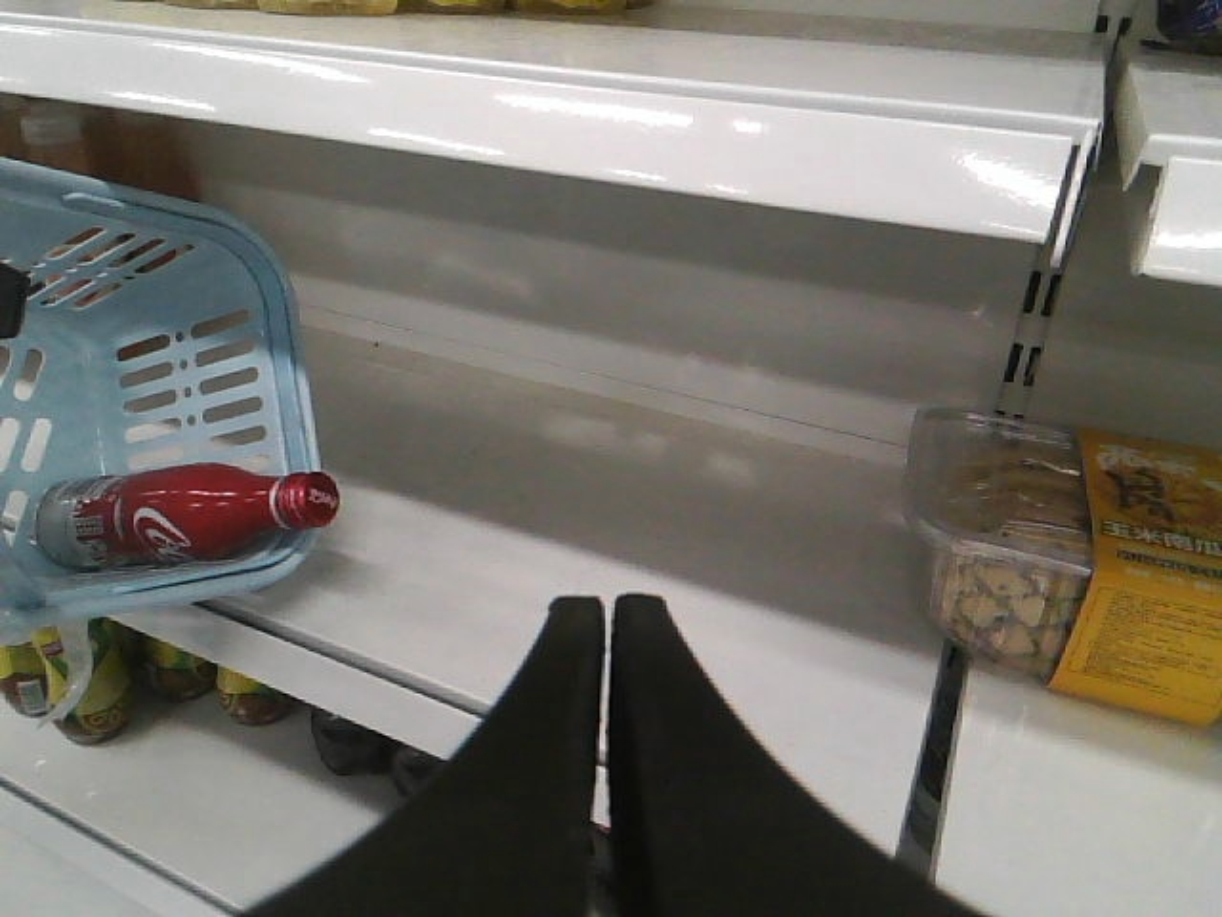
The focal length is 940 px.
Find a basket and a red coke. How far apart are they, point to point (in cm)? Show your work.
Basket: pixel (149, 358), depth ≈ 58.7 cm
Red coke: pixel (184, 514), depth ≈ 50.0 cm
Difference in the image plane ≈ 10.8 cm
Depth difference = 58.7 − 50.0 = 8.7 cm
Straight-line distance = √(difference in the image plane² + depth difference²) = √(10.8² + 8.7²) = 13.9 cm
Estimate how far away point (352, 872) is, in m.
0.062
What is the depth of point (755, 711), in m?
0.469
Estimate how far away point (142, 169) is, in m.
0.854
